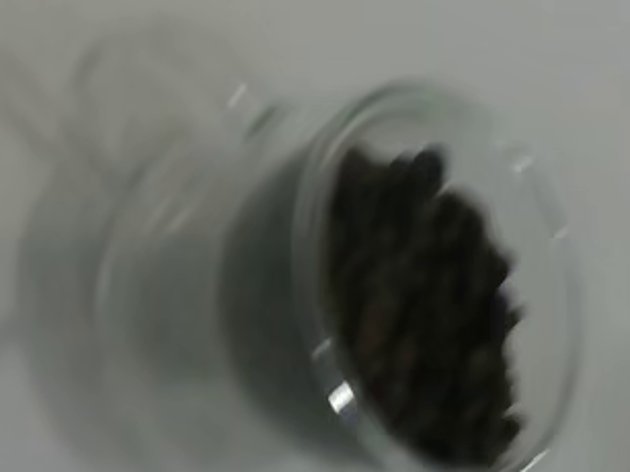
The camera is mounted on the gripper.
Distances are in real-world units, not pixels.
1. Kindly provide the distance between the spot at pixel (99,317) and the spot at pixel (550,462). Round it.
Somewhere around 0.17 meters.
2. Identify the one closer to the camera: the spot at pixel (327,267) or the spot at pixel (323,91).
The spot at pixel (327,267) sits closer.
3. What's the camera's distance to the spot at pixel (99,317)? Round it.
Looks like 0.29 meters.
